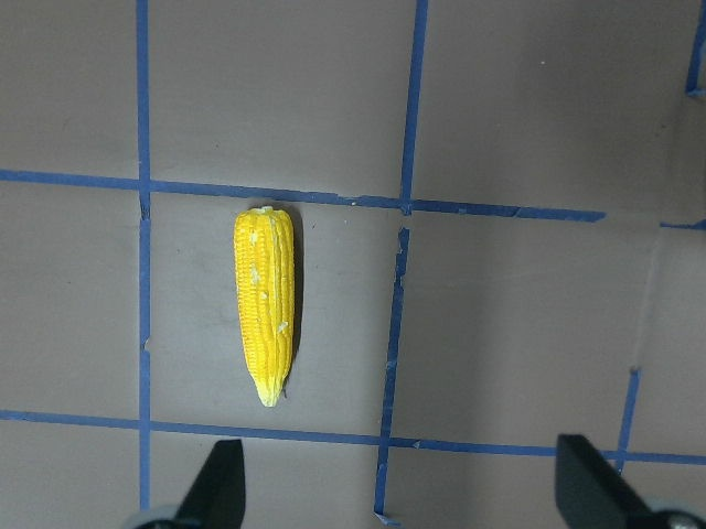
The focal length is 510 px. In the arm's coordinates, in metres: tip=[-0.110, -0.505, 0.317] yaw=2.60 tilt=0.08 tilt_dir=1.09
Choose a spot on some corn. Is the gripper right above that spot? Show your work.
Corn: at (263, 234)
Where the gripper would land: (367, 264)
Error right in the image: about -0.088 m
Error up in the image: about 0.036 m
Image right, in the arm's axes = (cos(yaw), sin(yaw)) = (cos(2.60), sin(2.60)) = (-0.857, 0.516)
Image up, in the arm's axes = (-sin(yaw), cos(yaw)) = (-0.516, -0.857)
Move = error right * image right + error up * image up = -0.088 * (-0.857, 0.516) + 0.036 * (-0.516, -0.857) = (0.057, -0.076) m
Goal = tip + move = (-0.110, -0.505) + (0.057, -0.076) = (-0.053, -0.581) m
Distance to move = sqrt(0.057^2 + (-0.076)^2) = 0.095 m
Lined up (within 0.02 m)? 0.095 >= 0.02, so no
